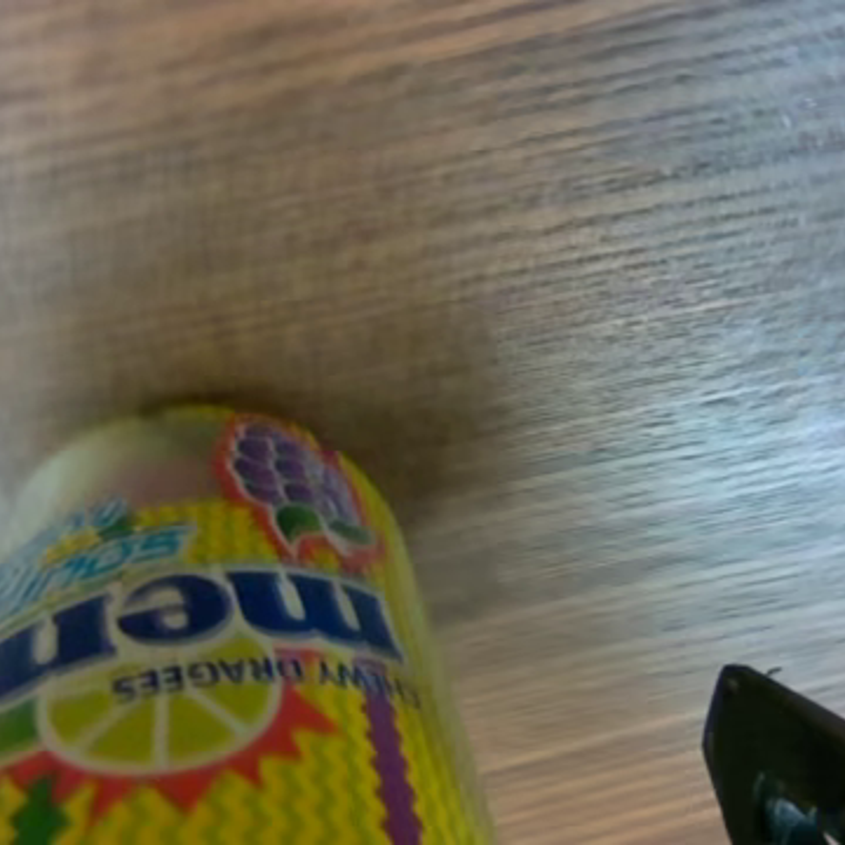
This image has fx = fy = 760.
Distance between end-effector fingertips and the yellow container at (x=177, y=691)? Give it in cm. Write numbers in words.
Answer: four centimetres
